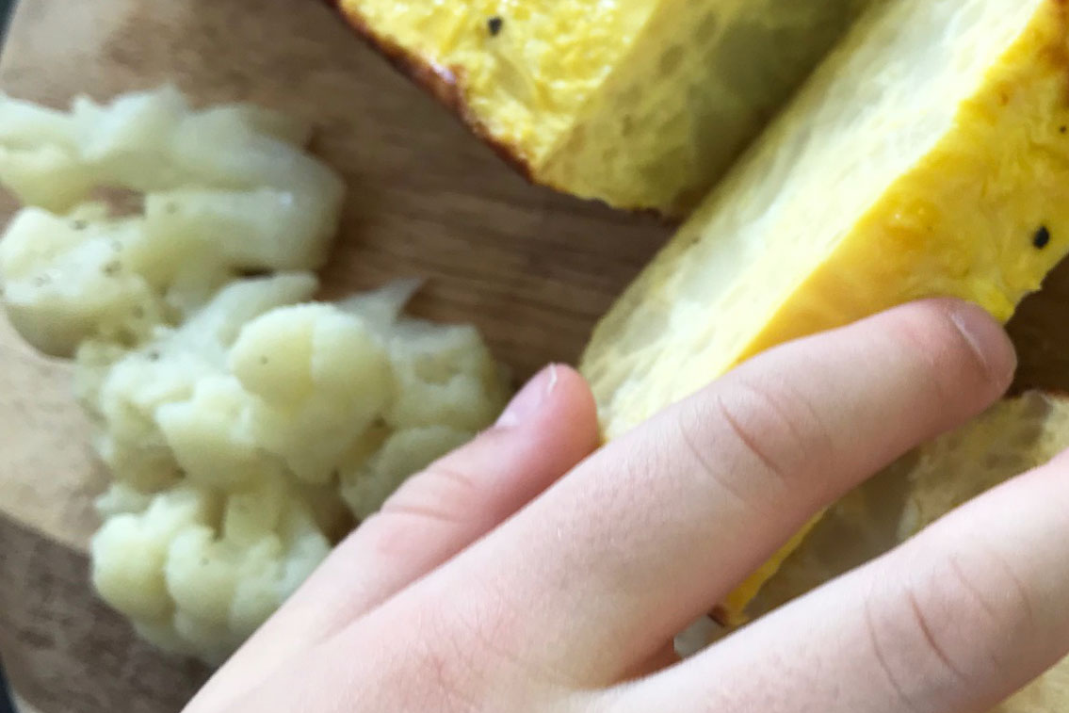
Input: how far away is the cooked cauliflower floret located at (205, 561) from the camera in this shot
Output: 23.0 centimetres
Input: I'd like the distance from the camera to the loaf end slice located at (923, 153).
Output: 19.3 centimetres
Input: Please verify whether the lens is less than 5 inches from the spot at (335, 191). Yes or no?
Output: no
